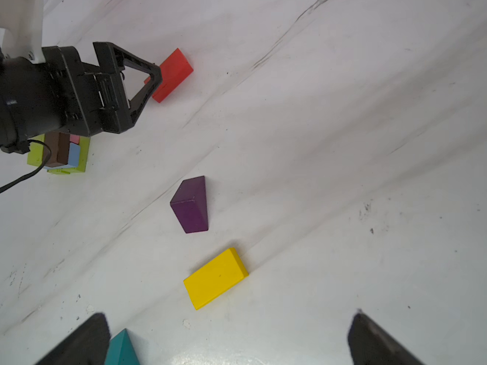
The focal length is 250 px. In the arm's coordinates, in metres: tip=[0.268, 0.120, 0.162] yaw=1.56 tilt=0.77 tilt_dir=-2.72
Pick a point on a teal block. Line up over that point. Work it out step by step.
Teal block: at (124, 362)
Spot straight below the gripper: (285, 277)
Offset right in the image ≈ -0.166 m
Offset up in the image ≈ -0.084 m
Image right, in the arm's axes = (cos(yaw), sin(yaw)) = (cos(1.56), sin(1.56)) = (0.011, 1.000)
Image up, in the arm's axes = (-sin(yaw), cos(yaw)) = (-1.000, 0.011)
Move = offset right × image right + offset up × image up = -0.166 × (0.011, 1.000) + (-0.084) × (-1.000, 0.011) = (0.082, -0.167) m
Target = tip + move = (0.268, 0.120) + (0.082, -0.167) = (0.350, -0.047) m
Distance to move = √(0.082² + (-0.167)²) = 0.186 m
Lined up to begin with (within 0.02 m)? 0.186 ≥ 0.02, so no
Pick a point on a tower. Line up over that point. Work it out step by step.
Tower: at (65, 152)
Spot straight below the gripper: (285, 277)
Offset right in the image ≈ -0.270 m
Offset up in the image ≈ 0.138 m
Image right, in the arm's axes = (cos(yaw), sin(yaw)) = (cos(1.56), sin(1.56)) = (0.011, 1.000)
Image up, in the arm's axes = (-sin(yaw), cos(yaw)) = (-1.000, 0.011)
Move = offset right × image right + offset up × image up = -0.270 × (0.011, 1.000) + 0.138 × (-1.000, 0.011) = (-0.141, -0.268) m
Target = tip + move = (0.268, 0.120) + (-0.141, -0.268) = (0.127, -0.148) m
Distance to move = √((-0.141)² + (-0.268)²) = 0.303 m
Lined up to begin with (within 0.02 m)? 0.303 ≥ 0.02, so no
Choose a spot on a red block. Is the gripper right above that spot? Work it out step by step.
Red block: at (175, 75)
Spot straight below the gripper: (285, 277)
Offset right in the image ≈ -0.117 m
Offset up in the image ≈ 0.218 m
Image right, in the arm's axes = (cos(yaw), sin(yaw)) = (cos(1.56), sin(1.56)) = (0.011, 1.000)
Image up, in the arm's axes = (-sin(yaw), cos(yaw)) = (-1.000, 0.011)
Move = offset right × image right + offset up × image up = -0.117 × (0.011, 1.000) + 0.218 × (-1.000, 0.011) = (-0.219, -0.115) m
Target = tip + move = (0.268, 0.120) + (-0.219, -0.115) = (0.049, 0.005) m
Distance to move = √((-0.219)² + (-0.115)²) = 0.247 m
Lined up (within 0.02 m)? 0.247 ≥ 0.02, so no
